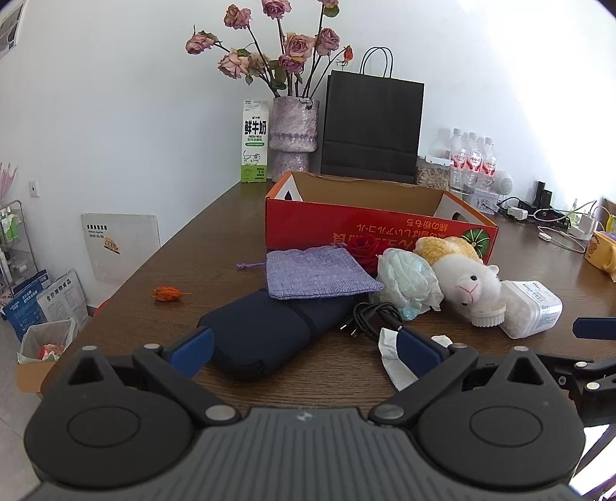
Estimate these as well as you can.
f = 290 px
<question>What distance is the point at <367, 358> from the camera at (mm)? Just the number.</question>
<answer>221</answer>
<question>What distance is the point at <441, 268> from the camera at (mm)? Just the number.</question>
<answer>275</answer>
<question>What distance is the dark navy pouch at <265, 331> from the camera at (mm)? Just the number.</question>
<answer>206</answer>
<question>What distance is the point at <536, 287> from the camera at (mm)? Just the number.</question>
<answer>253</answer>
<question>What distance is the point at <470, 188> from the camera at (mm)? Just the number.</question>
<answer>704</answer>
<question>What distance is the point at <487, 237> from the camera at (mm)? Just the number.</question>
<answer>347</answer>
